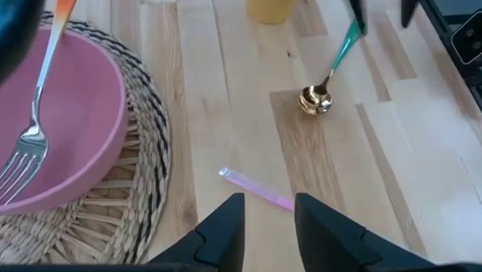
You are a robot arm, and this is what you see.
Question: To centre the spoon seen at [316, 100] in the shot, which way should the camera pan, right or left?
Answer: right

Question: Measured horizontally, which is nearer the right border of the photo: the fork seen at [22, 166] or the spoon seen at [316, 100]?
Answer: the spoon

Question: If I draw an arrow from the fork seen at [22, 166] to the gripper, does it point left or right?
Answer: right

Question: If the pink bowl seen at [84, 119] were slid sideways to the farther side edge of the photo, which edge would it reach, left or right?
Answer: right

